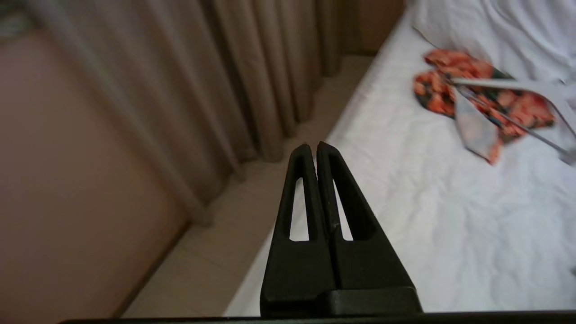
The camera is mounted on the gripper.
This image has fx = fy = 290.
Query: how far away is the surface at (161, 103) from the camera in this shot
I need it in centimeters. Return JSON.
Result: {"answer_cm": 101.7}
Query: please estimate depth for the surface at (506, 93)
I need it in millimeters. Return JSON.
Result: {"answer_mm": 873}
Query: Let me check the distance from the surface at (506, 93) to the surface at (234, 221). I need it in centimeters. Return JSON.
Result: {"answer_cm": 128.6}
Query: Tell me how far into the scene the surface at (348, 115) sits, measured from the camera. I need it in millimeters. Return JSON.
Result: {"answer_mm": 1001}
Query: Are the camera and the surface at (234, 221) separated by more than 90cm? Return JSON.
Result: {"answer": true}
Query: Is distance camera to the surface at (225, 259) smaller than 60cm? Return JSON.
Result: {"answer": false}
